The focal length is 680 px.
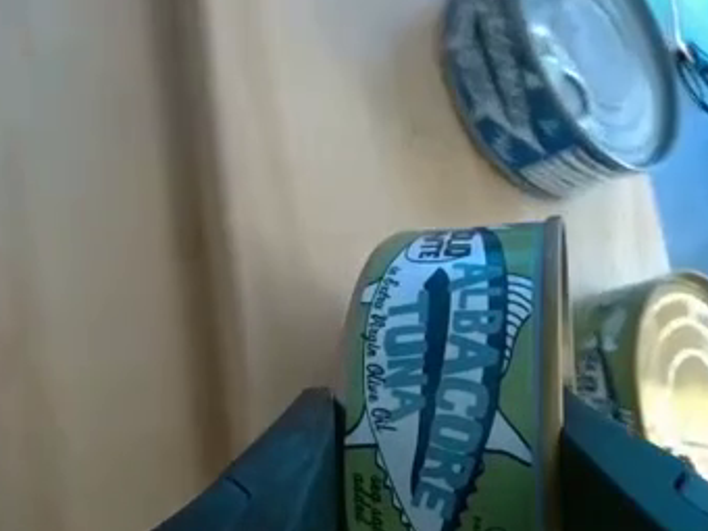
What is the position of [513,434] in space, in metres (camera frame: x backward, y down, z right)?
(-0.085, 0.022, 0.021)

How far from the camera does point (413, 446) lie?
0.293 feet

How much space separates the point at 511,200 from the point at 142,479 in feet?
0.450

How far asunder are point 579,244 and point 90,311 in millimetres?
160

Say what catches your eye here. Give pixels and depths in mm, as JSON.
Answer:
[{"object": "green-labelled tin", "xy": [452, 450], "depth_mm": 87}, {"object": "silver lid", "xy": [567, 53], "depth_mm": 200}, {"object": "gold-lidded tin", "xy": [702, 396], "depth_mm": 202}, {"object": "green side wall", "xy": [442, 346], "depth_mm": 92}]

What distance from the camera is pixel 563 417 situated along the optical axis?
0.293 ft

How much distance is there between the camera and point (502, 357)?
0.089 m

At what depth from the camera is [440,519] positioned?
0.086 m

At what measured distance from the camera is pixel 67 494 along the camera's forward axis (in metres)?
0.158

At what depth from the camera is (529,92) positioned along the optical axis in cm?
19.5

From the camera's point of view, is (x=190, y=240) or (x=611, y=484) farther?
(x=190, y=240)

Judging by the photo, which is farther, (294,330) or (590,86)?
(590,86)

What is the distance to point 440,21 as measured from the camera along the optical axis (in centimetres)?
21.9

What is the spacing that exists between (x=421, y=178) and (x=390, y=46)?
0.040 m

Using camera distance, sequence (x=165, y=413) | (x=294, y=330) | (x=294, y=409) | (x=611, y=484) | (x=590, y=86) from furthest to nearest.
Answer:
1. (x=590, y=86)
2. (x=165, y=413)
3. (x=294, y=330)
4. (x=294, y=409)
5. (x=611, y=484)

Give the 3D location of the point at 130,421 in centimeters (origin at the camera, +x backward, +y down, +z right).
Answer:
(-17.2, 4.0, -5.7)

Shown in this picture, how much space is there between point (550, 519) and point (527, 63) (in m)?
0.143

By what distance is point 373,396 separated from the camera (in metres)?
0.094
